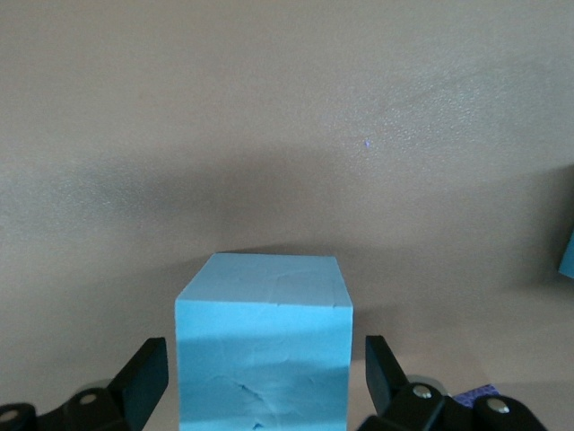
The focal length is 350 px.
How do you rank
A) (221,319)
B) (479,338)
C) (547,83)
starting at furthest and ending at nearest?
(479,338)
(547,83)
(221,319)

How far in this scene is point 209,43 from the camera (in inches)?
5.95

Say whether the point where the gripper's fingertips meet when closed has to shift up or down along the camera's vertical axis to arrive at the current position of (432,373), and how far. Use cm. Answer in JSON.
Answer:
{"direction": "down", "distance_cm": 2.2}

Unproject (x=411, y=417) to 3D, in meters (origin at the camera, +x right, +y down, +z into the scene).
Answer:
(0.032, 0.053, 0.091)

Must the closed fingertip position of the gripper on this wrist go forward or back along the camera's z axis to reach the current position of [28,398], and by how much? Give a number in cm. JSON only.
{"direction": "forward", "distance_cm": 1.9}

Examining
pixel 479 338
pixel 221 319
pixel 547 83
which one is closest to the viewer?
pixel 221 319

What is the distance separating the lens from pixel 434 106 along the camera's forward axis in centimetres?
15.6

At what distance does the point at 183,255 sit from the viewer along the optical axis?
169 millimetres

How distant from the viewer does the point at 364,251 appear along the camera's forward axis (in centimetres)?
16.8

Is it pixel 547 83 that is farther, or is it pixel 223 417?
pixel 547 83

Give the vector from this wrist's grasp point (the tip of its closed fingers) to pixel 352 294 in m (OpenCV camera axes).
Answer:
(0.042, -0.022, 0.008)

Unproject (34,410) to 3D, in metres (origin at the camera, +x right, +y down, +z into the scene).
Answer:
(-0.075, 0.057, 0.102)

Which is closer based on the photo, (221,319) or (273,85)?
(221,319)

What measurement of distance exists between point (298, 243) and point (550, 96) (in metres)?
0.132

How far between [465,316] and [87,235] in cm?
19.2

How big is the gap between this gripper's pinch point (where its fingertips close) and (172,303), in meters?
0.051

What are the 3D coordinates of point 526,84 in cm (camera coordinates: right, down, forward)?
(10.6, -5.9, 15.4)

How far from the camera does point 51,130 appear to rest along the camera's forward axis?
6.23 inches

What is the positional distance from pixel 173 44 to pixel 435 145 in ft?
0.412

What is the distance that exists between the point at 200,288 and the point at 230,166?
0.062 meters

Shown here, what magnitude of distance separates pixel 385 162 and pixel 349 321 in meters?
0.080

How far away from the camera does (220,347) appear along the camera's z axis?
114 millimetres

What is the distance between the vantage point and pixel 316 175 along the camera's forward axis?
0.530 feet

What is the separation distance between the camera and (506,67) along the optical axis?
0.152 metres

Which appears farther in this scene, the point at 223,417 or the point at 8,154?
the point at 8,154

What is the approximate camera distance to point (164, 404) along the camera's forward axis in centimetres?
18.4

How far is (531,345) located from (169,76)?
8.68 inches
